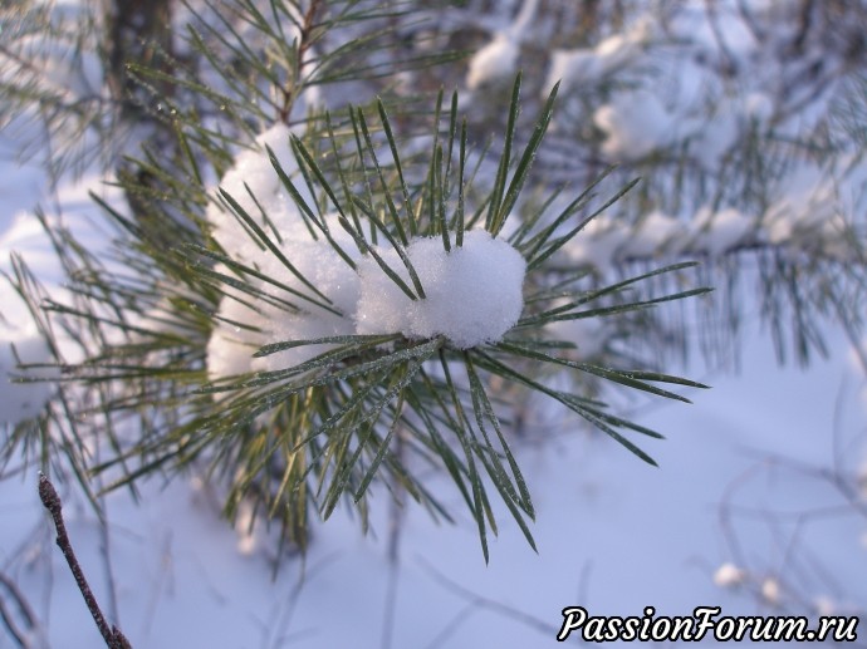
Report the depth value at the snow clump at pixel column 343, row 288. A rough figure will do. 16 centimetres
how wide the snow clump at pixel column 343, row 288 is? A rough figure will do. 6 centimetres
